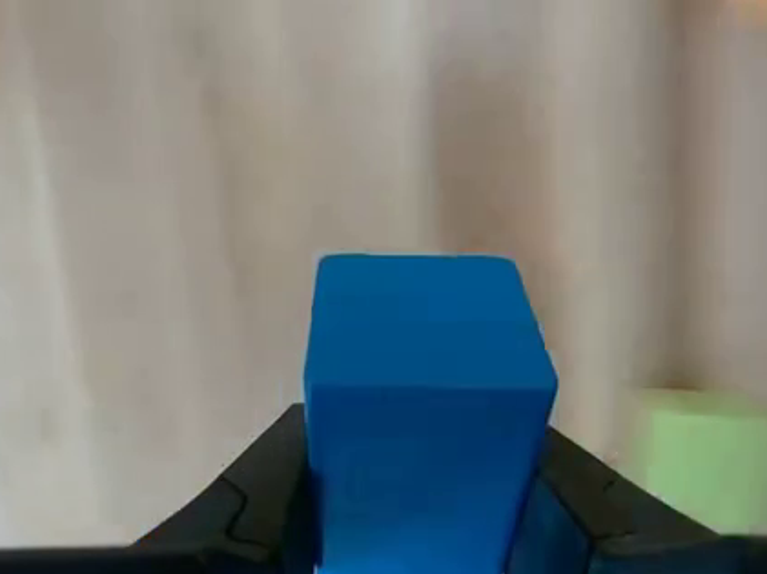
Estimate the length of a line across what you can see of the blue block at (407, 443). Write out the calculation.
Physical size ≈ 2.9 cm
Edge pixels: (309, 441), (538, 447)
Size in the image = √((538 − 309)² + (447 − 441)²) = 229 px
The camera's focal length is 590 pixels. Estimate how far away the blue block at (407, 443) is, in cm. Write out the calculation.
Depth = focal length × physical size ÷ size in the image = 590 × 2.9 ÷ 229 = 7.5 cm
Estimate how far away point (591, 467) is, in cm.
7.9
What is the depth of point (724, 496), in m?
0.182
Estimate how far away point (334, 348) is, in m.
0.075
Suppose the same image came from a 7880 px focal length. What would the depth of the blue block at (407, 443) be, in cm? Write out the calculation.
Depth = focal length × physical size ÷ size in the image = 7880 × 2.9 ÷ 229 = 99.8 cm
